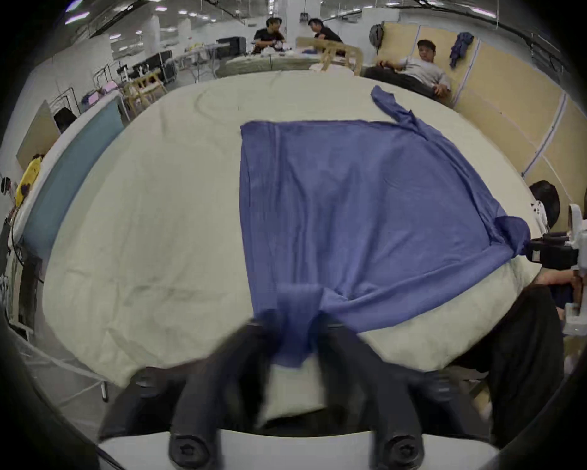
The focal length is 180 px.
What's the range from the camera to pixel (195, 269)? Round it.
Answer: 17 cm
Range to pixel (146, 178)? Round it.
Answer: 24 cm
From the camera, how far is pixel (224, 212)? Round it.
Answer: 21 cm
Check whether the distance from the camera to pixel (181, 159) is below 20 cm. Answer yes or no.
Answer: no
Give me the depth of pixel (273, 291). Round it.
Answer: 16 cm
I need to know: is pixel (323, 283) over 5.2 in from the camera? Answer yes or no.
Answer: yes
